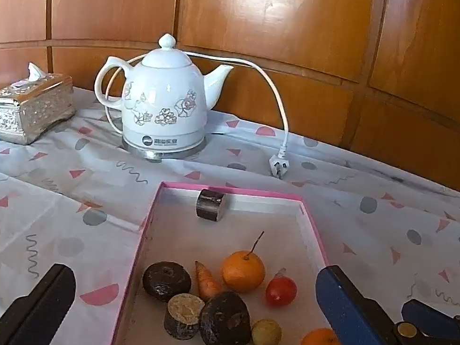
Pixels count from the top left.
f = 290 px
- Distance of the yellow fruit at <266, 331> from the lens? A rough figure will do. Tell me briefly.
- 204 mm.
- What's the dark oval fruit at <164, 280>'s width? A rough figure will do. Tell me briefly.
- 41 mm
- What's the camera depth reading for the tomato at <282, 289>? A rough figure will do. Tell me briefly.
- I'd say 240 mm.
